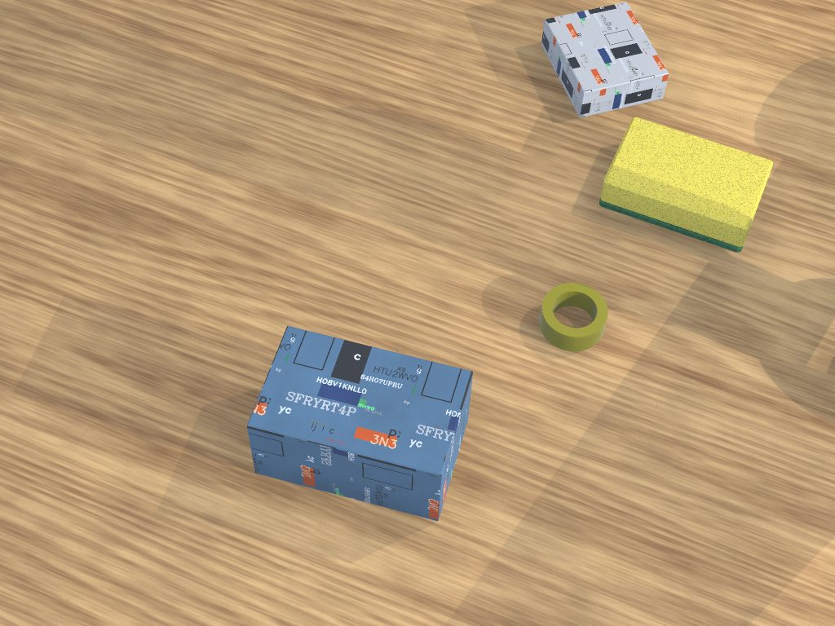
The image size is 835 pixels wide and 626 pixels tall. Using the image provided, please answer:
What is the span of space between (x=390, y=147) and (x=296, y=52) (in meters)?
0.131

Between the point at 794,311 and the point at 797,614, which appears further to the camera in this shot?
the point at 794,311

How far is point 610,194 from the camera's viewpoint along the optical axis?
39.73 inches

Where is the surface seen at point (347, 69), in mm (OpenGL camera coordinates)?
(-58, 203, -1103)

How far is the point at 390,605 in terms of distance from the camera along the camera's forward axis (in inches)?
33.06

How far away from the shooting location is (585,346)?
94.6 centimetres

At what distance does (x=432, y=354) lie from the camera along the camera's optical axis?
94.7 cm

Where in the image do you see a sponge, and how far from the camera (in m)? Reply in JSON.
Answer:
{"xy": [685, 183], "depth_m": 1.000}

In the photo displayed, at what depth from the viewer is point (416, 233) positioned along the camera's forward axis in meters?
1.007

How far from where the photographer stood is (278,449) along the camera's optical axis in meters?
0.851

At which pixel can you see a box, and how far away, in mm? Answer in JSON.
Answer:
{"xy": [360, 422], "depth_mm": 838}

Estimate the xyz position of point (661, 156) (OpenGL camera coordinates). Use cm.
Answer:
(18.7, 12.0, -101.5)

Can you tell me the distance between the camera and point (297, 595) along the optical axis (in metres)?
0.842

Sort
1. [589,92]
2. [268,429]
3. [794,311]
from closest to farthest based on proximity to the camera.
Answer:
[268,429]
[794,311]
[589,92]

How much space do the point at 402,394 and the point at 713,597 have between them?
238 mm

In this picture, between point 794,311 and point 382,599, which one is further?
point 794,311

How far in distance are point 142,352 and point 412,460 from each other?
0.772 feet

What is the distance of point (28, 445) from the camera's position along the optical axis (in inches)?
35.38
